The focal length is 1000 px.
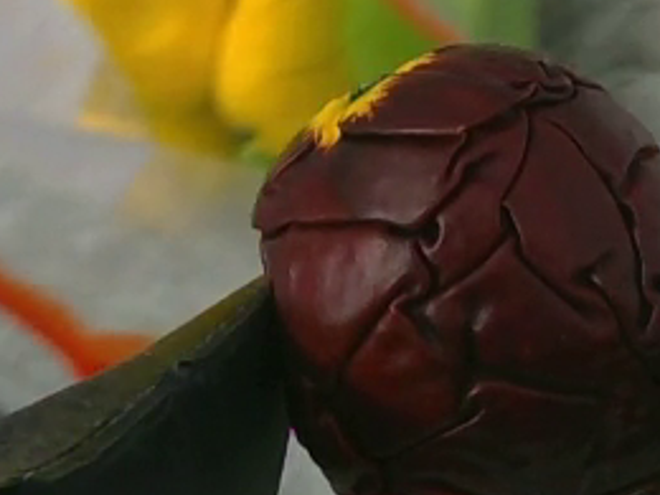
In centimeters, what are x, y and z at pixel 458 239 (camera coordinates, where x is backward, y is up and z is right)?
(-11.7, 0.1, 1.5)

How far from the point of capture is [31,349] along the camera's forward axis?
512 millimetres

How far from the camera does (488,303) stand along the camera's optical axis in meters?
0.12

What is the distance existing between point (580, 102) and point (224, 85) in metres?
0.20

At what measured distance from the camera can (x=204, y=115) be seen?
345mm

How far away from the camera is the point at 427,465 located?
124 millimetres

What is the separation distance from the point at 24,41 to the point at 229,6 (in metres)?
0.22

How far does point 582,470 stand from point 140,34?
235 millimetres

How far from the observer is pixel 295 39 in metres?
0.29

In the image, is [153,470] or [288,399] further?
[288,399]

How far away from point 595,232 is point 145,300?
1.177 ft

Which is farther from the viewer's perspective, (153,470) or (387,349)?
(387,349)

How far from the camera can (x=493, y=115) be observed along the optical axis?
12.2 cm

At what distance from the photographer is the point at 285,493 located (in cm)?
41.5

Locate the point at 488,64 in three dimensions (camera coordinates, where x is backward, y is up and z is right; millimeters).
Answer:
(-130, 24, 21)

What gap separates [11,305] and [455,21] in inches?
12.75

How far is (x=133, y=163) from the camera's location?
45.9 cm

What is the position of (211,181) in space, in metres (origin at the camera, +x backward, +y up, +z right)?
(-0.430, 0.028, -0.047)

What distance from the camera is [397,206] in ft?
0.39

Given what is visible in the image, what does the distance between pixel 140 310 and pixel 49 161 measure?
0.09m
